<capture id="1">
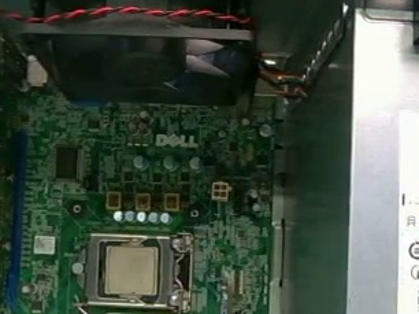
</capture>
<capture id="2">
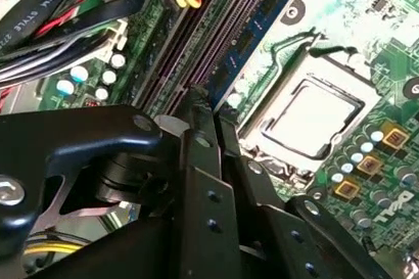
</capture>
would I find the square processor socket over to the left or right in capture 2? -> right
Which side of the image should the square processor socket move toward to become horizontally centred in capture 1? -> right
